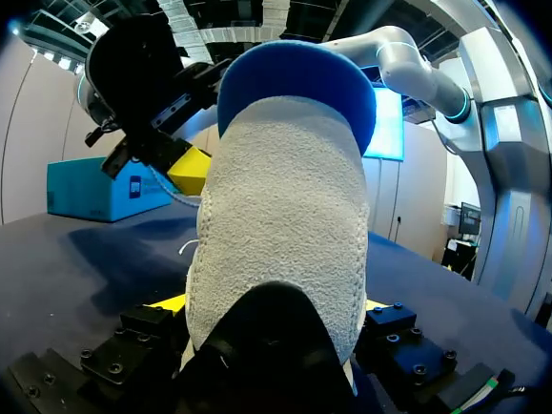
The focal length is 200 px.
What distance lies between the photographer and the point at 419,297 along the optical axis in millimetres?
170

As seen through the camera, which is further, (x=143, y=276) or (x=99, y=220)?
(x=99, y=220)

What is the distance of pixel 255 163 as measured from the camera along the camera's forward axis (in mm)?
76

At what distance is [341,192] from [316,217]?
0.052ft

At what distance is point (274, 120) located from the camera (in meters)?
0.083

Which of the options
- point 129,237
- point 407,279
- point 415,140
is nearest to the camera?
point 407,279

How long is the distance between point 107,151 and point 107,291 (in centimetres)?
252.5

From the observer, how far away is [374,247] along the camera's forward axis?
14.60 inches

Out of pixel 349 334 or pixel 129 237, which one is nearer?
pixel 349 334

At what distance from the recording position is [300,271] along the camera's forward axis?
6.3cm

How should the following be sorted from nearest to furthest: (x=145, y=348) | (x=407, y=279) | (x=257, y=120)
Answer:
(x=145, y=348) < (x=257, y=120) < (x=407, y=279)

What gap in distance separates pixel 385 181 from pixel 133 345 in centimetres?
253.3

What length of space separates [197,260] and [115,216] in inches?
16.23

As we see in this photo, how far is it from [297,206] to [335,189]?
1.7 cm

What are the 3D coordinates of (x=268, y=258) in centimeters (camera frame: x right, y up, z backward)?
(-0.2, -1.7, -6.4)

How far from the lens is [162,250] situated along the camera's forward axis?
24.2cm

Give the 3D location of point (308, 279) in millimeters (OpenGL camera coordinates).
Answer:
(11, -24, -62)

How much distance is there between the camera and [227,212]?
7.0 cm

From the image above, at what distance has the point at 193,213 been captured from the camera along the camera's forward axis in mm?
541

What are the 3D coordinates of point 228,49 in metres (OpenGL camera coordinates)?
(-1.124, 3.923, -3.750)

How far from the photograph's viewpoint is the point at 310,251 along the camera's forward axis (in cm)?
6.6

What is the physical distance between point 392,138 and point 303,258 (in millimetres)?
1695

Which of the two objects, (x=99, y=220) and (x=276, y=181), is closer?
(x=276, y=181)
